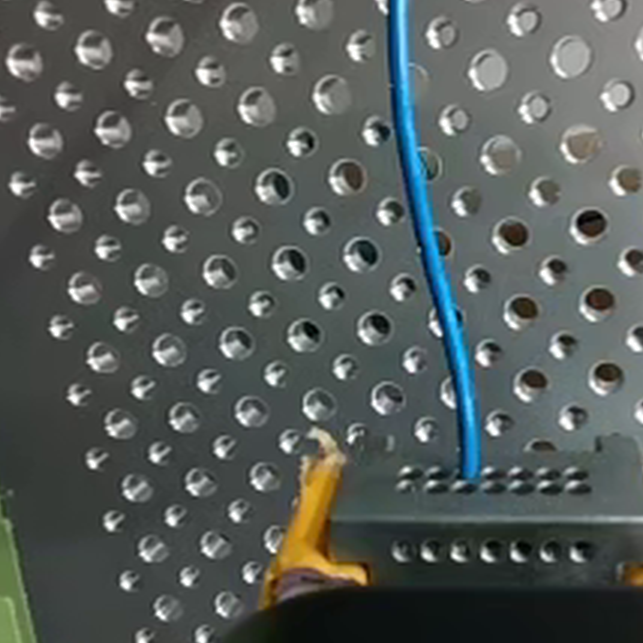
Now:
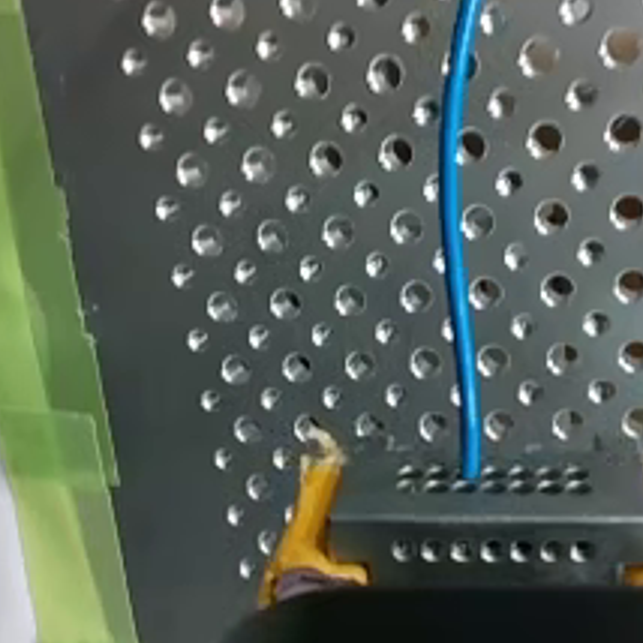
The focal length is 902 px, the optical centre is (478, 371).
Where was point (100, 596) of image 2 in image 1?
out of view
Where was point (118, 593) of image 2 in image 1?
out of view
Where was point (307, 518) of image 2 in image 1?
on the gripper
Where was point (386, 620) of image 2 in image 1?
on the gripper
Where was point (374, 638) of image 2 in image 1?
on the gripper
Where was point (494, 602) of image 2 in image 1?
on the gripper
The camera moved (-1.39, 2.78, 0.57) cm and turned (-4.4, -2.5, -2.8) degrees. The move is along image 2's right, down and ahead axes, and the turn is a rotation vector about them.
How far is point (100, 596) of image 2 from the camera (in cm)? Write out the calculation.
Same point in image 1: out of view, so can't triangulate
Estimated depth ≈ 31.8 cm
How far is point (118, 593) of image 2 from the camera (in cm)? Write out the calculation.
Same point in image 1: out of view, so can't triangulate
Estimated depth ≈ 31.6 cm
